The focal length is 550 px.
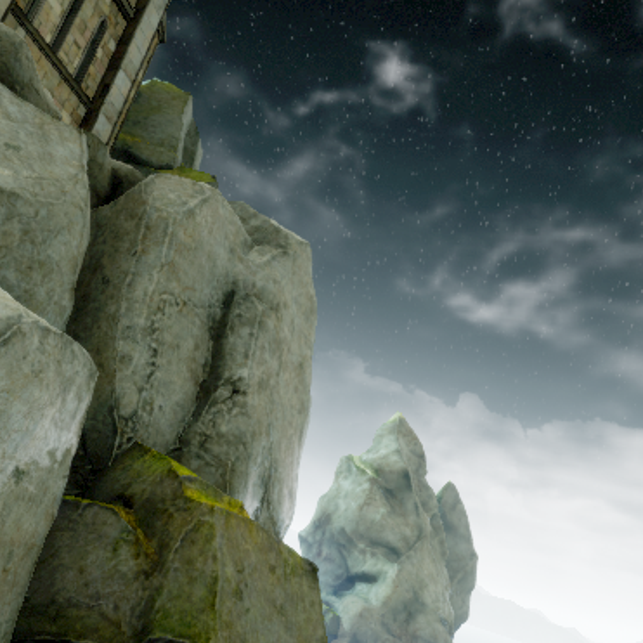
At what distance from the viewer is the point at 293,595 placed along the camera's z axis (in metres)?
8.83

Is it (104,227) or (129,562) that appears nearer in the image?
(129,562)

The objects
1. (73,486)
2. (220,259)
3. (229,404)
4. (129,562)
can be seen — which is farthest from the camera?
(220,259)

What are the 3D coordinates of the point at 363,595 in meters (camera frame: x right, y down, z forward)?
(3.66, 26.07, 51.69)

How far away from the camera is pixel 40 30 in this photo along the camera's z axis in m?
14.0

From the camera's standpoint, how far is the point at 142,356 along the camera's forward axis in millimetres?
10752

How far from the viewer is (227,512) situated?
8.57 m

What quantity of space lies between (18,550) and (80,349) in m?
2.42

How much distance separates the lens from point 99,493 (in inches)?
362

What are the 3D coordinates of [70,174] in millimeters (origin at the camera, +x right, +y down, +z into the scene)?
(-4494, -2581, 9584)

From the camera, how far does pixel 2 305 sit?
5.48 metres

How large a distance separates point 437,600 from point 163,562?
51889 mm

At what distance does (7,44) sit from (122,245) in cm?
416

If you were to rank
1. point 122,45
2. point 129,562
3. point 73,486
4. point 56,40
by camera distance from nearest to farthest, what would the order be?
point 129,562 → point 73,486 → point 56,40 → point 122,45

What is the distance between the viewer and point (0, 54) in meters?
10.1

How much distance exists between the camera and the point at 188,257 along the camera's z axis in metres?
11.9

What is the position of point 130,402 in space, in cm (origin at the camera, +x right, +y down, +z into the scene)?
(-375, 161, 1037)

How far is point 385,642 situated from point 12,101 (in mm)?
50102

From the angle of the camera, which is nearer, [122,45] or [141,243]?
[141,243]

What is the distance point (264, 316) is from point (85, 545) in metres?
7.42

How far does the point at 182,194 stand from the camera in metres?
12.0

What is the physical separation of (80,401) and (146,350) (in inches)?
167

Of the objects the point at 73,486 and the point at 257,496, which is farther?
the point at 257,496
